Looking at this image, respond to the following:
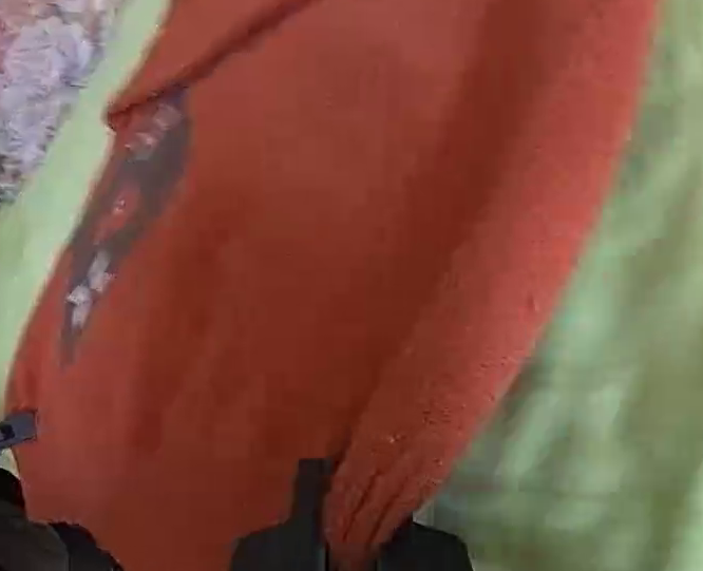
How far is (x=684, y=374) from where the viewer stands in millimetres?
98

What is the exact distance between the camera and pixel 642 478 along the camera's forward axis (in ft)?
0.319

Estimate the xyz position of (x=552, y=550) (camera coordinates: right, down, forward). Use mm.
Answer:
(35, 46, 103)

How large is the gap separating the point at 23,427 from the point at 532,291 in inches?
14.59

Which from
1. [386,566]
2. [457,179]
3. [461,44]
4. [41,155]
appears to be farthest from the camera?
[41,155]

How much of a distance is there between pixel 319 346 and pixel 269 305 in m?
0.035

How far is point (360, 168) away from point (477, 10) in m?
0.067

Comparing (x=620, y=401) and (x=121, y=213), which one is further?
(x=121, y=213)

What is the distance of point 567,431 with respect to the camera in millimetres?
110

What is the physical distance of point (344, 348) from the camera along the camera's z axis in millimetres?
182

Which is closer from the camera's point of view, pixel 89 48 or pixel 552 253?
pixel 552 253

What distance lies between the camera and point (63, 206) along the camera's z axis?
0.587m

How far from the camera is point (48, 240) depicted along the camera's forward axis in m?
0.574

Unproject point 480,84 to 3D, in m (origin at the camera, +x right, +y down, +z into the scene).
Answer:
(0.038, -0.059, 0.182)

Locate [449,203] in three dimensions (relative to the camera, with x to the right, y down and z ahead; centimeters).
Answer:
(2.6, -2.2, 17.1)

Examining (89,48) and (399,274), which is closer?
(399,274)

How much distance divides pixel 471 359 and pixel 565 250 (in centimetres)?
2.6

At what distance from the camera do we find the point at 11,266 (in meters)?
0.650

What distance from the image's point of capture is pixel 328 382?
181 millimetres

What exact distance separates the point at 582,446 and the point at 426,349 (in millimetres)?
33

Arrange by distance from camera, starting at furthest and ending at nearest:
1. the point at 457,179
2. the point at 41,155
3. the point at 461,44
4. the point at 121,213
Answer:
the point at 41,155 > the point at 121,213 > the point at 461,44 > the point at 457,179

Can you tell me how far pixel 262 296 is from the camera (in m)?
0.224

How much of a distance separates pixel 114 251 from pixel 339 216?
219mm
